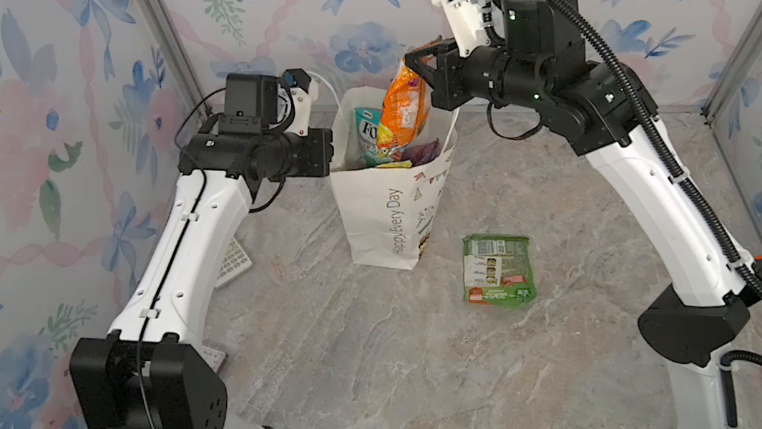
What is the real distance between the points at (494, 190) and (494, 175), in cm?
3.7
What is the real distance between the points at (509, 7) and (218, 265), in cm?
36.7
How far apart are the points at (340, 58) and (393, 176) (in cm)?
46.5
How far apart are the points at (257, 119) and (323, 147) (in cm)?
12.0
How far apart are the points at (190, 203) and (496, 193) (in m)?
0.69
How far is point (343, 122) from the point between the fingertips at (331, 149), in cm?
6.9
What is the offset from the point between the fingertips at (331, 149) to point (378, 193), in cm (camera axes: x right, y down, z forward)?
7.4, 6.8, -1.2
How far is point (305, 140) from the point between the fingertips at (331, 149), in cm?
10.5
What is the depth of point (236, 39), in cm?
112.5
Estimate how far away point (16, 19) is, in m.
0.70
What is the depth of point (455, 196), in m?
1.08
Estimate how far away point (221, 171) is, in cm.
53.8
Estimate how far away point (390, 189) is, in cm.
81.1
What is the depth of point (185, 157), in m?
0.55
